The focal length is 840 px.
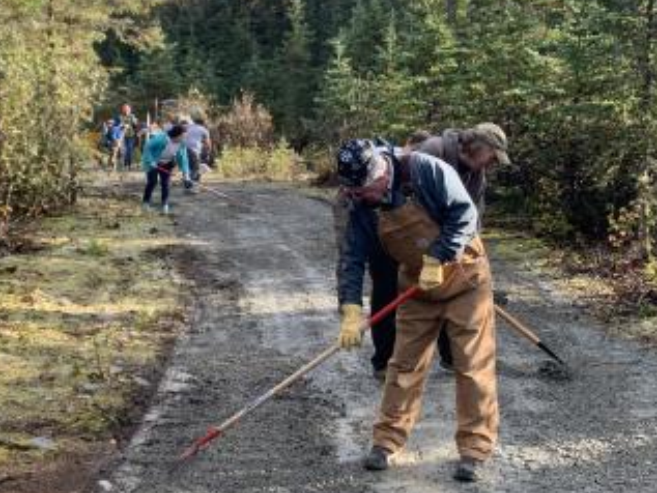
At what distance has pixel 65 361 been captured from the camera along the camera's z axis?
23.4 ft

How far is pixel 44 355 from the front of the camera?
7.25 metres

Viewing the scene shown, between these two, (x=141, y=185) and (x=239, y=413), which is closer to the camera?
(x=239, y=413)

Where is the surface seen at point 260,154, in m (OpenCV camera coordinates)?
(-2.26, -3.04, 27.67)

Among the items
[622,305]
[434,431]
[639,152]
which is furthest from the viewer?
[639,152]

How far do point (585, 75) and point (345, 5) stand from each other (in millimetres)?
38320

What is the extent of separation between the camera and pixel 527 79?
14582mm

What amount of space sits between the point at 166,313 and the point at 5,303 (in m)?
1.66

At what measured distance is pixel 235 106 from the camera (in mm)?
31632

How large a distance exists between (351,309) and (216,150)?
25.4m

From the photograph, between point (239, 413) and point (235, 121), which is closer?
point (239, 413)

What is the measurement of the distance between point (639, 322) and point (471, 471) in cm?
423

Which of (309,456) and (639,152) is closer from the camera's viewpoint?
(309,456)

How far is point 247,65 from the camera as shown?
4726cm

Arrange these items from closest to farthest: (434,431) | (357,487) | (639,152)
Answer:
(357,487) → (434,431) → (639,152)

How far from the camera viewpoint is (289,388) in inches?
260

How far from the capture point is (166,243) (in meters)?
13.0

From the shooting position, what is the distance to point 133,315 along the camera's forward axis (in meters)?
8.70

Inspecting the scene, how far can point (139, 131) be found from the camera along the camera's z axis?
33.5 m

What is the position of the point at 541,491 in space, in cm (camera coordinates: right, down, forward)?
(121, 140, 484)

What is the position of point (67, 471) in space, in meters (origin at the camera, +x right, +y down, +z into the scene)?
(-1.58, 1.36, 5.07)

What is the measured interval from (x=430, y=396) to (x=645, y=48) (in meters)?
7.05

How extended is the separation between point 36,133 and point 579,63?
8620 mm
